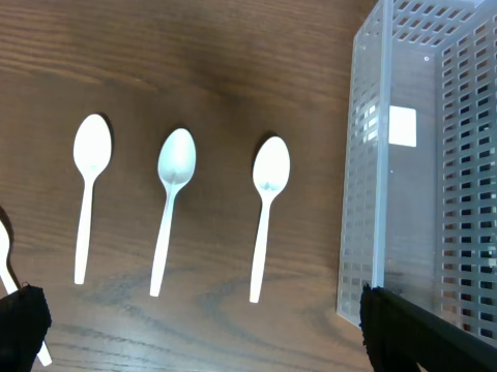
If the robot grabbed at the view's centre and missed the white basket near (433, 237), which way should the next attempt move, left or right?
Right.
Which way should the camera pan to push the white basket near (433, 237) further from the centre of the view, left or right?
Left.
